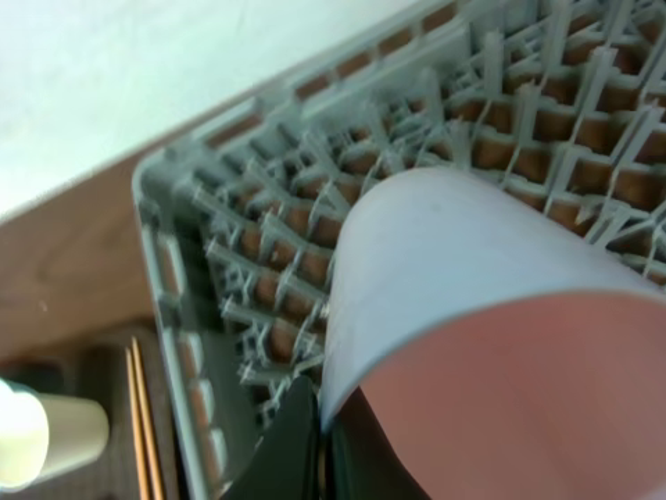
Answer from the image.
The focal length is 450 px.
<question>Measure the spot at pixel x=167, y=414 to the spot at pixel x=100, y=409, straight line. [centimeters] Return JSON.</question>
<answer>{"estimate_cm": 8}</answer>
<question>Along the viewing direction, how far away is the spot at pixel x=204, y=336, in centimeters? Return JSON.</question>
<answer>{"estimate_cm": 39}</answer>
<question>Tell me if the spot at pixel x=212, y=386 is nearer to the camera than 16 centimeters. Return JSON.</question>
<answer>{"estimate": false}</answer>
